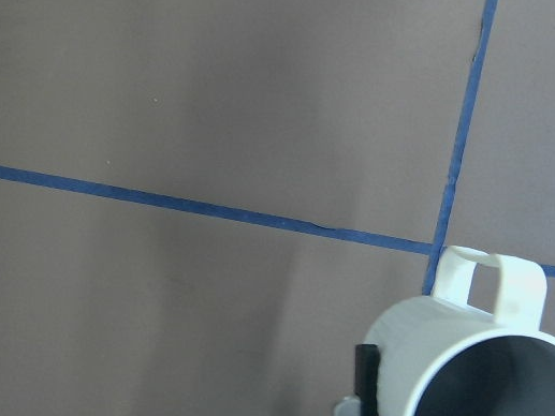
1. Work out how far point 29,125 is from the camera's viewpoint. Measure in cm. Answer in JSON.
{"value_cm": 38.2}
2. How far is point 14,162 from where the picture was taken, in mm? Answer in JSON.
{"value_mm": 384}
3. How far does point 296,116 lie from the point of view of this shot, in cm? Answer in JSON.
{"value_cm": 40.4}
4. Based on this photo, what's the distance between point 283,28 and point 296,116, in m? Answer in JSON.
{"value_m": 0.069}
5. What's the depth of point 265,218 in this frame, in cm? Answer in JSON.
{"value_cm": 41.0}
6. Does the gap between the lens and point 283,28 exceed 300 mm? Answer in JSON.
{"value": true}
